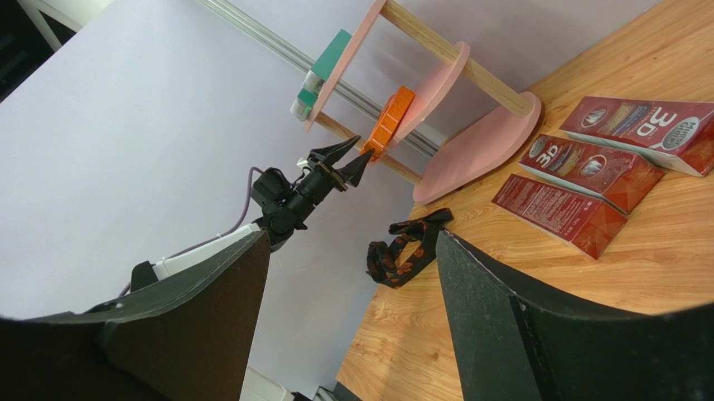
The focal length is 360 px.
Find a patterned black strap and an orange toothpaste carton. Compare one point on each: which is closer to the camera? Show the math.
Patterned black strap: at (390, 274), depth: about 81.0 cm
Orange toothpaste carton: at (573, 216), depth: about 39.8 cm
Comparison: 39.8 < 81.0
Closer: orange toothpaste carton
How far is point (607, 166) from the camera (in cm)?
39.8
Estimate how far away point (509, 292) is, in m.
0.082
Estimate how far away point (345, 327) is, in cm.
91.8
